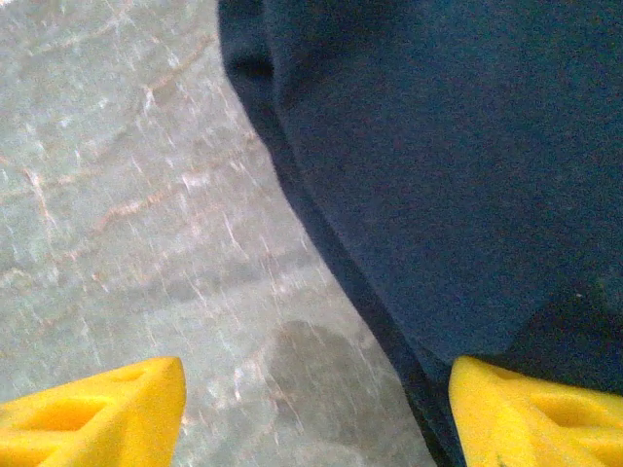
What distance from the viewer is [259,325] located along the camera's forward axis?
139mm

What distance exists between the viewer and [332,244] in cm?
13.3

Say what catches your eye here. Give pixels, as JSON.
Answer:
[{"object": "navy cloth", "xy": [438, 146]}]

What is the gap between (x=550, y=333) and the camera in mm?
83

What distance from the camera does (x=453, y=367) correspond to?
3.66 inches

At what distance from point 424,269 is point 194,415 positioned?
10.2 centimetres

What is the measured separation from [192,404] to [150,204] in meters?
0.081

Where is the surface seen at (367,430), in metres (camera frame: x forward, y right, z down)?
(0.124, 0.017, 0.066)

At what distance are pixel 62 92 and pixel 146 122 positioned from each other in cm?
5.3

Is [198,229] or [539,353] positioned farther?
[198,229]

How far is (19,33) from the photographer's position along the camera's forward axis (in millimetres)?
194

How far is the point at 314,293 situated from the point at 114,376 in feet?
0.231

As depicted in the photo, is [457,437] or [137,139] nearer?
[457,437]

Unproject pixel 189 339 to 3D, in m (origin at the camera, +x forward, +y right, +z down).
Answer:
(0.144, -0.048, 0.041)

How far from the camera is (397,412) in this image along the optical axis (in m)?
0.123

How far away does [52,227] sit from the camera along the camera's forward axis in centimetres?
17.0

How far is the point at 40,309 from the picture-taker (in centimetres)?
16.4

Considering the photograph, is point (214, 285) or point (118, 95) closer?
point (214, 285)
